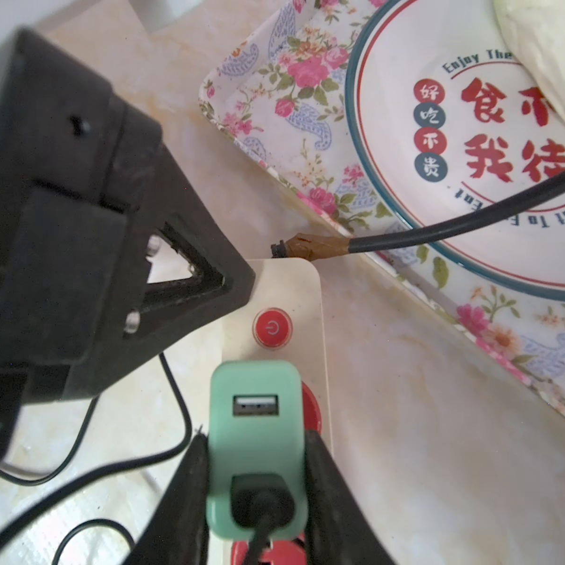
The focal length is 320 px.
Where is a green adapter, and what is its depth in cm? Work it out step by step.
Position in the image: (254, 389)
Opposite edges: (208, 451), (304, 449)
Apparent span = sqrt((304 - 208)**2 + (451 - 449)**2) = 96 px
Physical span ~ 2.6 cm
Depth = focal length * physical span / apparent span = 320 * 2.6 / 96 = 8.7 cm
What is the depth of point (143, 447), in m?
0.157
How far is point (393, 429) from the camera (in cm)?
15.5
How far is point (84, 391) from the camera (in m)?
0.082
